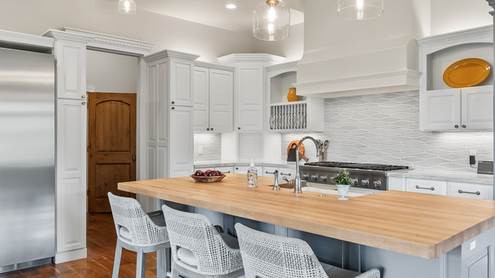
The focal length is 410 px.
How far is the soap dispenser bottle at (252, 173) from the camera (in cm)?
291.0
